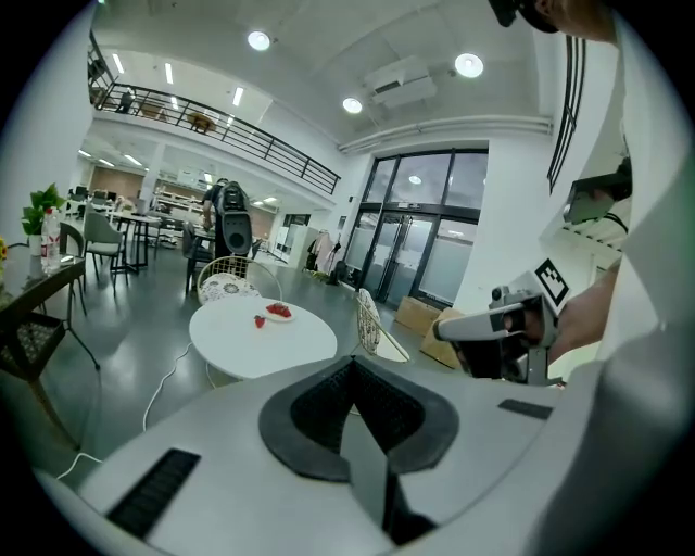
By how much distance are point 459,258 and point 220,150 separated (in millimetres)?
6318

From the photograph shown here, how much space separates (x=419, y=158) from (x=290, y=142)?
152.63 inches

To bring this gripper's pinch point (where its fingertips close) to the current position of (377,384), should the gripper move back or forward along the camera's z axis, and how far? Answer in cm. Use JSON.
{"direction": "back", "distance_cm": 3.0}

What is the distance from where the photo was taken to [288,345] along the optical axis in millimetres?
471

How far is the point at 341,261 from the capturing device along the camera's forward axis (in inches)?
199.72

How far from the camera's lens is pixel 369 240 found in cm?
478.1

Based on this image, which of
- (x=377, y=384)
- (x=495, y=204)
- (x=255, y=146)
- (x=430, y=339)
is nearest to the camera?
(x=377, y=384)

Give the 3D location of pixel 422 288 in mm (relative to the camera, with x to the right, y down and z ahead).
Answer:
(1750, 255, 3700)

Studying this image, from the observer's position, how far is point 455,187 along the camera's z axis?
3257 mm

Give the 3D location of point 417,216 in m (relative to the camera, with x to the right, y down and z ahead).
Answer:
(1.774, -1.586, 3.943)

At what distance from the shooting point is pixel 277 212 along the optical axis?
6.365 m

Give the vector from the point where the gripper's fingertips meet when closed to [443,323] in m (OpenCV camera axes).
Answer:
(0.100, -0.001, 0.060)

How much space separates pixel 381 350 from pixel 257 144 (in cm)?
565.6

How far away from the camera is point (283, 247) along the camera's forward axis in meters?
6.467

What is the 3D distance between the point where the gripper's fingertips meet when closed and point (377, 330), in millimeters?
777

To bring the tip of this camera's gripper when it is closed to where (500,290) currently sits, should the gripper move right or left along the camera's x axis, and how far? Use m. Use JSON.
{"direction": "right", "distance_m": 0.214}

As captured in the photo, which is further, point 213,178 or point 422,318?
point 213,178

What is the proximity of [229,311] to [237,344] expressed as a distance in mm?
198

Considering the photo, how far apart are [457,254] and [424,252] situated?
787mm

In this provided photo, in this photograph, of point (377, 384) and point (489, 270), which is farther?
point (489, 270)

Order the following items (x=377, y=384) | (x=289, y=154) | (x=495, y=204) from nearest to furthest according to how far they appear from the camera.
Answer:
(x=377, y=384) → (x=495, y=204) → (x=289, y=154)

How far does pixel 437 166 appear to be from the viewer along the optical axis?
11.747ft

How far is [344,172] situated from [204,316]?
6304 millimetres

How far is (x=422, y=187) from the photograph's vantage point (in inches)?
151.09

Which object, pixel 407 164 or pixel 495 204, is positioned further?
pixel 407 164

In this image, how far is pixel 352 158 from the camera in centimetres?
516.9

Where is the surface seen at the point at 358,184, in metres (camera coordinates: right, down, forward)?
(0.313, -3.008, 4.852)
